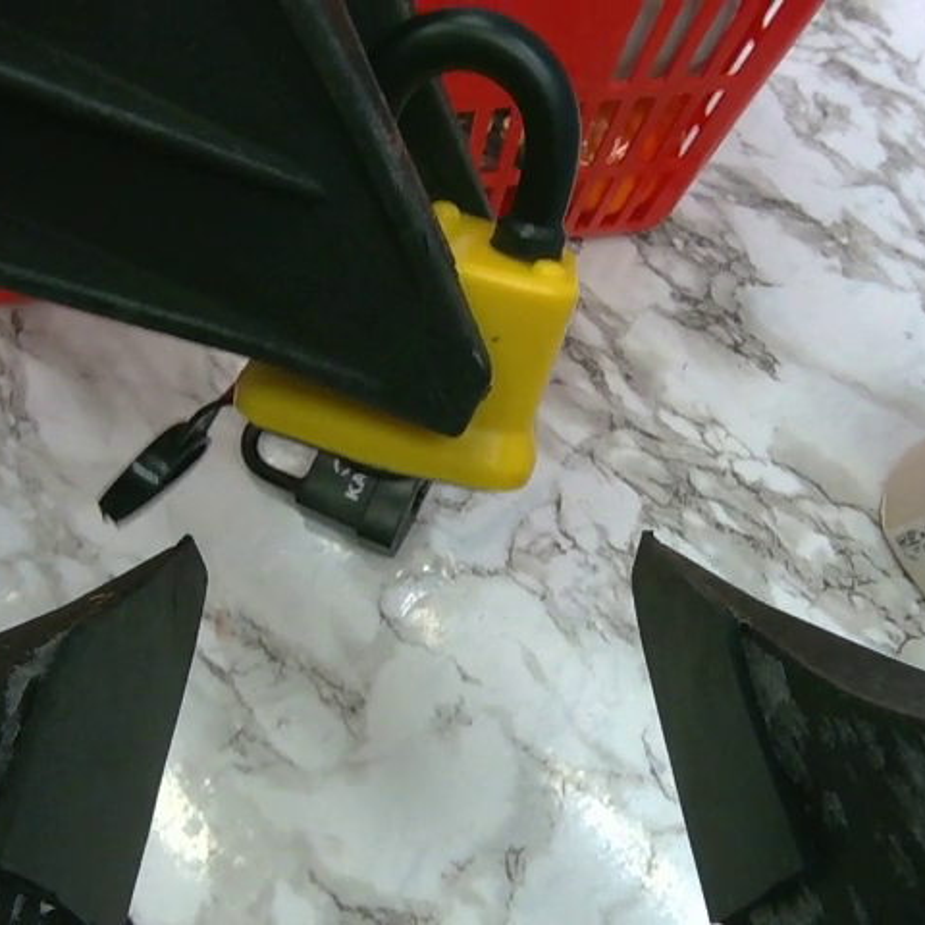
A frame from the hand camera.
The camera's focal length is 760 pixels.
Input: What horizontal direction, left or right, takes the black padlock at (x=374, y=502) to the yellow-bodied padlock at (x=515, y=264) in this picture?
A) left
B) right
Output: B
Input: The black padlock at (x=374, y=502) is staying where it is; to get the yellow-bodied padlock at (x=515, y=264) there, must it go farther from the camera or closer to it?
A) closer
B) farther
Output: B
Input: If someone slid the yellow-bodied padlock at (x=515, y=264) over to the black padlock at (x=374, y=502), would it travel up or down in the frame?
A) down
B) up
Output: A
